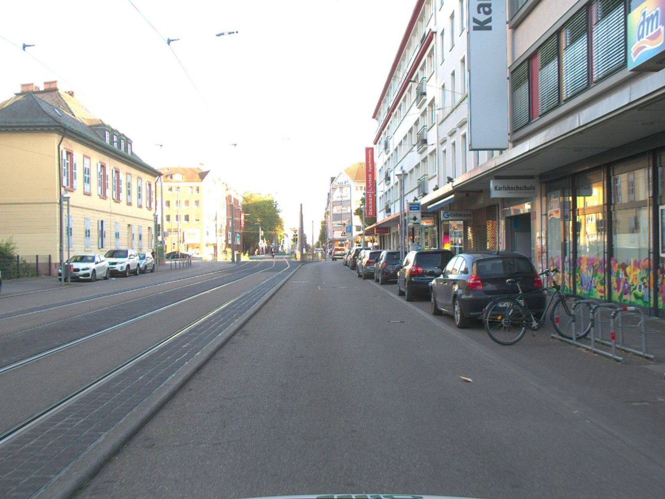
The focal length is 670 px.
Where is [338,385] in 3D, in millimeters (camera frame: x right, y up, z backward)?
(75, -1471, -7625)

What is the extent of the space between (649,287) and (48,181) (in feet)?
124

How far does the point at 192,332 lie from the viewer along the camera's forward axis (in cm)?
1220

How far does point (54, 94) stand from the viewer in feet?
189

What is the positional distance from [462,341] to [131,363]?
5.55 metres

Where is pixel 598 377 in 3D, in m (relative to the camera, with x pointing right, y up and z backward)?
(3.18, -1.46, -8.02)

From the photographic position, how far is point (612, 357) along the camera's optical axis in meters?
9.24

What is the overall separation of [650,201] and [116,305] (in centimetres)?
1375

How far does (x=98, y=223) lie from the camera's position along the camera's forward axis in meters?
49.9

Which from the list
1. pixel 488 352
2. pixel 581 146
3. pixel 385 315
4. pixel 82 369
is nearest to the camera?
pixel 82 369

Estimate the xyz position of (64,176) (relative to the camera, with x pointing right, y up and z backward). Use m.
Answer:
(-17.26, 4.44, -43.20)

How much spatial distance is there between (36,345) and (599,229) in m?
14.4

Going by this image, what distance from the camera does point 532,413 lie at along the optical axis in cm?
644

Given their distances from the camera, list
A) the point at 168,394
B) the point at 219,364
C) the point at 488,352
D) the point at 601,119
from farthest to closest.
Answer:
the point at 601,119 > the point at 488,352 > the point at 219,364 > the point at 168,394

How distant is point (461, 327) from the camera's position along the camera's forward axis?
13.1 meters

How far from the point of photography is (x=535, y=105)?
2048 centimetres

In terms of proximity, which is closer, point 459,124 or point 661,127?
point 661,127

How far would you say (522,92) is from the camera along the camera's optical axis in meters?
21.5

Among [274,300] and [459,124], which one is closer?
[274,300]

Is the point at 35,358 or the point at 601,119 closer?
the point at 35,358

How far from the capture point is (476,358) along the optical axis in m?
9.61

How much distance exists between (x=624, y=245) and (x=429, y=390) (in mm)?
9264

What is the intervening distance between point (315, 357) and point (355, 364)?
0.76 meters
